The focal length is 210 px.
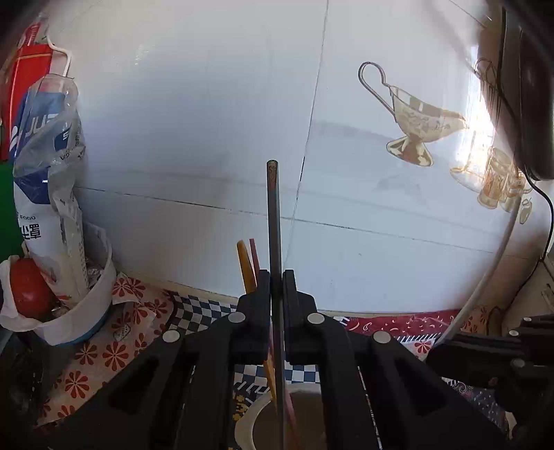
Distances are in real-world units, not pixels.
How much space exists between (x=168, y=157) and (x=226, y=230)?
9.7 cm

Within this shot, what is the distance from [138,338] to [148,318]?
0.096 feet

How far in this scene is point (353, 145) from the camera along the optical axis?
16.6 centimetres

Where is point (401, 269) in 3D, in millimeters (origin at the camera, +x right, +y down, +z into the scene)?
(151, 57, 224)

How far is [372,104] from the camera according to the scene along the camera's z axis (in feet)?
0.479

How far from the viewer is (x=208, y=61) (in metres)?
0.138

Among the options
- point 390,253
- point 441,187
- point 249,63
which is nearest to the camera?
point 249,63

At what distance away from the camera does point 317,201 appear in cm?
19.5

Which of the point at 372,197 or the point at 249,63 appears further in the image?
the point at 372,197

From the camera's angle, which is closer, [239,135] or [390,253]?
[239,135]

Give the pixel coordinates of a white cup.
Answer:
(248, 421)

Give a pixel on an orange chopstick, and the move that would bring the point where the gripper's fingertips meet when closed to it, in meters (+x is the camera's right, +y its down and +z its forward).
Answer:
(245, 263), offset (-0.020, -0.009, 0.002)

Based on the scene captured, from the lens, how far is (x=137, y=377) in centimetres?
4.3

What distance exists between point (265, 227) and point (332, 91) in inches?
5.58

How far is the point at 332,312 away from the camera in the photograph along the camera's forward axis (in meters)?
0.260

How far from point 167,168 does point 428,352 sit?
1.484 feet

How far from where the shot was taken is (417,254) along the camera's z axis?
0.212 metres

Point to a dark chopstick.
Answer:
(274,222)

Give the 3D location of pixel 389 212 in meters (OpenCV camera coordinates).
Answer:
(0.112, -0.011, 0.192)

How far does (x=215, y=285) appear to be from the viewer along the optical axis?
10.28 inches
